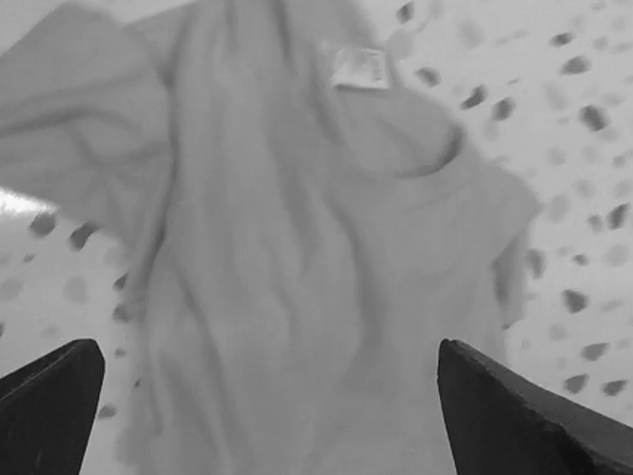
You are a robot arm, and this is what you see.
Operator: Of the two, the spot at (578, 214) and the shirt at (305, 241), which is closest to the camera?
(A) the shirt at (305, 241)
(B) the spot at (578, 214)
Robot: (A) the shirt at (305, 241)
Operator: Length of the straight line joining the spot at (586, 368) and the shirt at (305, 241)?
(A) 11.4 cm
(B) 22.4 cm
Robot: (B) 22.4 cm
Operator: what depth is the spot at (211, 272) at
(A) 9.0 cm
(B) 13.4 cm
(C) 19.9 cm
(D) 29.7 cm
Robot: (D) 29.7 cm
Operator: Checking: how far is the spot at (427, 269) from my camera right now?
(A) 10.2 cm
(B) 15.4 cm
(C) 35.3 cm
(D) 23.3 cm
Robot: (C) 35.3 cm
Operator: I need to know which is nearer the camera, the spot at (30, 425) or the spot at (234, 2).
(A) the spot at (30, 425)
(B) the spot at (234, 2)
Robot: (A) the spot at (30, 425)
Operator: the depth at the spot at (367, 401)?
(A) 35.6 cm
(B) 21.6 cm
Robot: (A) 35.6 cm
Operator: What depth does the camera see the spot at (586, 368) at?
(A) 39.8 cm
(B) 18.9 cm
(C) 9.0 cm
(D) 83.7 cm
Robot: (A) 39.8 cm
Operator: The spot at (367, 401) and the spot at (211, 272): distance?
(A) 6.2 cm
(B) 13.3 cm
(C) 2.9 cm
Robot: (B) 13.3 cm
